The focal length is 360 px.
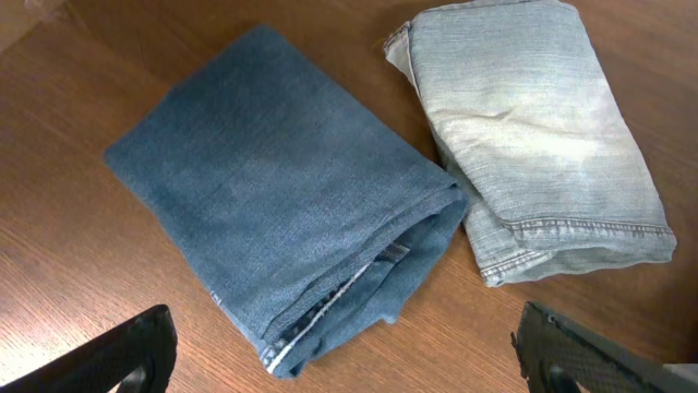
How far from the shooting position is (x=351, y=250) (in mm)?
234

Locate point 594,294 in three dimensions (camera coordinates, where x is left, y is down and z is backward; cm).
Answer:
(-19.9, 7.8, -28.5)

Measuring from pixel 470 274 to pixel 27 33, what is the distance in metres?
0.505

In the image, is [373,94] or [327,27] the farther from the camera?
[327,27]

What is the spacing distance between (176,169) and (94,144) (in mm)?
133

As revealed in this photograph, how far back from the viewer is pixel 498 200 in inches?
9.96

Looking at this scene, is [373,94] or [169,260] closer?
[169,260]

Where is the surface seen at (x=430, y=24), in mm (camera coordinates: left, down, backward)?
(-68, -147, -299)

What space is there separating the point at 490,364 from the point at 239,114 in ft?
0.888

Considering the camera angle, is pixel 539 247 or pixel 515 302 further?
pixel 515 302

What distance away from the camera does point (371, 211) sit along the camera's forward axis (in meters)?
0.238

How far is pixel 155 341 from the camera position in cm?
8.5

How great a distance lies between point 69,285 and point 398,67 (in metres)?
0.336

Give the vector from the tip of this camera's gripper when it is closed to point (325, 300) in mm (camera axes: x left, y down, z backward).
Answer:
(15, 35, -141)

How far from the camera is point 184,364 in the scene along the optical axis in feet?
0.878

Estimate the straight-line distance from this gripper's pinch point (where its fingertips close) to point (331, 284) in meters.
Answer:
0.137

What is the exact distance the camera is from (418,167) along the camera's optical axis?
248 millimetres

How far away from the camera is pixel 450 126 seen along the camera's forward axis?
11.01 inches

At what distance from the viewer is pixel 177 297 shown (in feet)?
0.930

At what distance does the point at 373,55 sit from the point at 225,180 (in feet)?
0.672

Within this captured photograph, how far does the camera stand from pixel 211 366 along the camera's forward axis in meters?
0.267

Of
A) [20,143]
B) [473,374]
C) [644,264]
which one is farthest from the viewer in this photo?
[20,143]

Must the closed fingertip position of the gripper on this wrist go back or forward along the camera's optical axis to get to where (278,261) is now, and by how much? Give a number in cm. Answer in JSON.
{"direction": "forward", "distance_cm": 14.2}

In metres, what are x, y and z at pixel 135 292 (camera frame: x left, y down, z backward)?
(0.174, 0.076, -0.285)

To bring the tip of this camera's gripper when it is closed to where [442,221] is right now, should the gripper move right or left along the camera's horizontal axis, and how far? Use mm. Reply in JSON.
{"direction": "right", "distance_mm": 74}

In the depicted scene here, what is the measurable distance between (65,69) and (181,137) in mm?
204

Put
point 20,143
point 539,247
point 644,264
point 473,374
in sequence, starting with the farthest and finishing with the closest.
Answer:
point 20,143 > point 644,264 > point 473,374 > point 539,247
